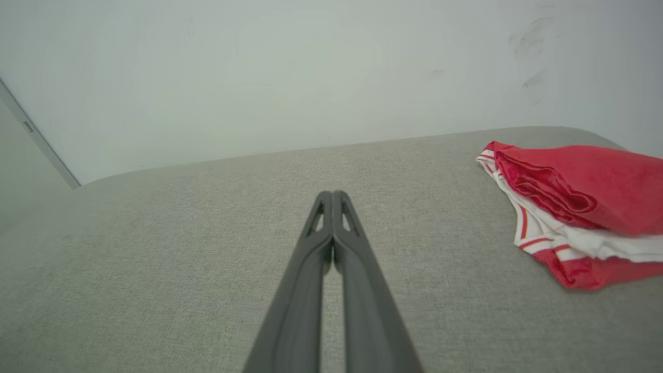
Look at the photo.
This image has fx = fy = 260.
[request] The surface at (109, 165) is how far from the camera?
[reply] 0.853 m
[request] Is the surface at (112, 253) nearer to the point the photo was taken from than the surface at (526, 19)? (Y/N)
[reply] Y
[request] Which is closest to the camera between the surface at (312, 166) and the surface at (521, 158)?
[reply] The surface at (521, 158)
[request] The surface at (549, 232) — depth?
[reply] 0.210 m
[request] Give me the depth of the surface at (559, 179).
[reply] 0.217 m
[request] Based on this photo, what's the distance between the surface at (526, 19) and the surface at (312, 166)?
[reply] 0.524 m
